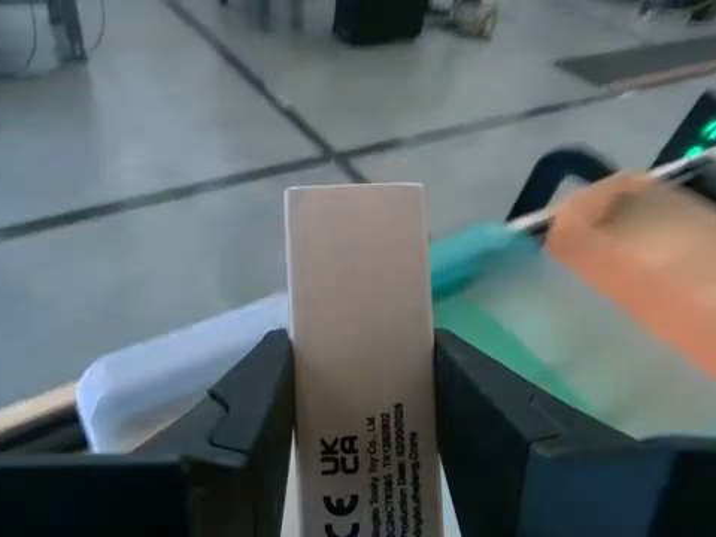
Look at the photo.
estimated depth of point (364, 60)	294.6 centimeters
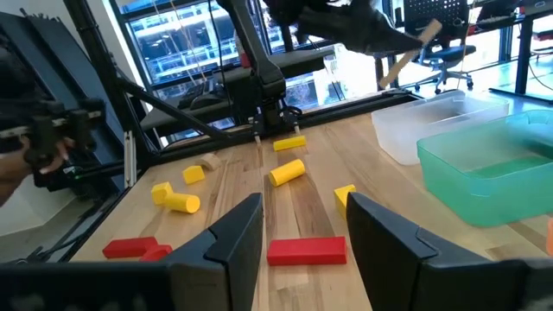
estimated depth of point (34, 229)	235.4 centimeters
